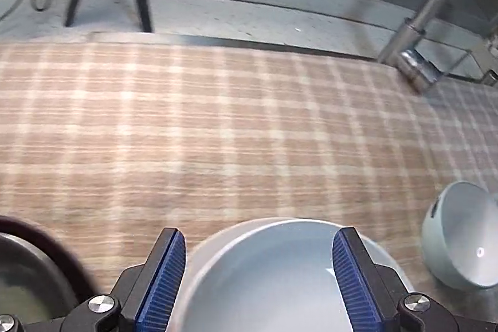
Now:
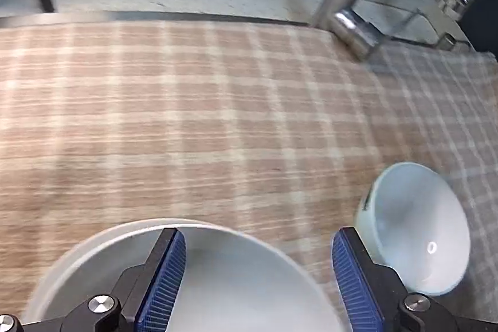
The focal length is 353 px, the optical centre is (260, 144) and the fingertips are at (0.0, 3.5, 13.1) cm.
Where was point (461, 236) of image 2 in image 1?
out of view
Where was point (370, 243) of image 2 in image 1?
[437, 247]
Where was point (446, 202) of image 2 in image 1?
[494, 216]
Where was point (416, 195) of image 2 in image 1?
[471, 209]
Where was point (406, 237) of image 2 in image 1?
[458, 243]
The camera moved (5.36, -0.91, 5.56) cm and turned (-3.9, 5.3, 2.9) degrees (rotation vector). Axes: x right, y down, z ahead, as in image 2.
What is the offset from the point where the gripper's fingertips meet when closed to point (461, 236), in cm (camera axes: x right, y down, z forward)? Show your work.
In image 1: out of view, so can't triangulate
Depth ~ 25.6 cm
Right of the camera ~ 17.1 cm
Down from the camera ~ 7.8 cm
Offset = (right, down, depth) - fingertips = (17.1, 7.8, 25.6) - (0.0, 3.5, 13.1) = (17.1, 4.3, 12.5) cm
Between the fingers? no
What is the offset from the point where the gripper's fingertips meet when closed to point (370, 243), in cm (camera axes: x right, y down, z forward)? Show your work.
In image 1: (437, 247)
Lens distortion: too large to triangulate
Depth ~ 22.8 cm
Right of the camera ~ 7.6 cm
Down from the camera ~ 6.9 cm
Offset = (right, down, depth) - fingertips = (7.6, 6.9, 22.8) - (0.0, 3.5, 13.1) = (7.6, 3.4, 9.7) cm
Between the fingers? no
